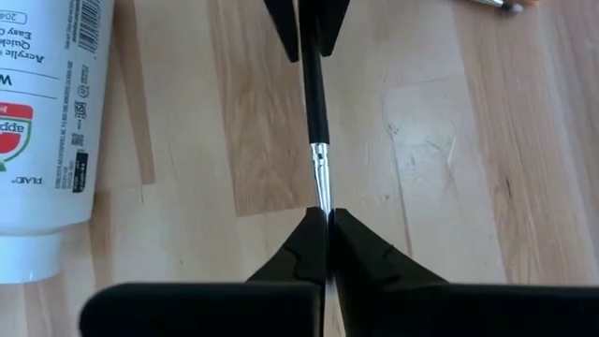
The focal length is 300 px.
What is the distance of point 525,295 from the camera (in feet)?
0.11

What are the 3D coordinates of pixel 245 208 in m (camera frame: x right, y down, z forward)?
(-0.030, 0.021, 0.167)

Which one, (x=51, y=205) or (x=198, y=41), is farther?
(x=198, y=41)

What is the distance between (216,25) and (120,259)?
145mm

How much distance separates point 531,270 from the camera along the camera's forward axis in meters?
0.15

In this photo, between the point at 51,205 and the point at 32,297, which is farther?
the point at 32,297

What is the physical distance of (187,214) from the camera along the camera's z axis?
170 mm

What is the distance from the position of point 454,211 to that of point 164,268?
161 millimetres

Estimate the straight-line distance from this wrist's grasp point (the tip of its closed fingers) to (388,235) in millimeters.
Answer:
65

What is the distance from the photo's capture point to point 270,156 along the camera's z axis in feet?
0.55

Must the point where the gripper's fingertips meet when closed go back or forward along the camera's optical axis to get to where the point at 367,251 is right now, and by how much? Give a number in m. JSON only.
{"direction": "back", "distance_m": 0.037}

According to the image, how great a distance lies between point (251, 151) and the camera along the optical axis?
0.17 metres

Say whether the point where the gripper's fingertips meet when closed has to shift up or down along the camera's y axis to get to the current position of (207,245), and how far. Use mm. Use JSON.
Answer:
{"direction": "down", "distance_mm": 23}

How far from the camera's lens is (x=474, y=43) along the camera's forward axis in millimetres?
161

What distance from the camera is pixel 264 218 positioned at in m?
0.17

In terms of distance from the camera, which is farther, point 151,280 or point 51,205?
point 151,280

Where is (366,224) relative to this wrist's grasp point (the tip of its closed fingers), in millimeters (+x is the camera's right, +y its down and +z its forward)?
(25, 10, 52)

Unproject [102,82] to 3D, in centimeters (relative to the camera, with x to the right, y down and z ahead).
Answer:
(-10.5, -4.7, 16.1)

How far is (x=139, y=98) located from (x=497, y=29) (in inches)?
7.96

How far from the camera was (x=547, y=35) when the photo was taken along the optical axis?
0.16m

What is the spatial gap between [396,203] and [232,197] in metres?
0.09

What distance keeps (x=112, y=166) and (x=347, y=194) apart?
0.445 ft

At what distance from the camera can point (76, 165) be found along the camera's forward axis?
0.15 metres

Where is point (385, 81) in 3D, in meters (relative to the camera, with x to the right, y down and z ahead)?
(0.047, -0.048, 0.164)

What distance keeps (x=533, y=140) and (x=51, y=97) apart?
0.24 m
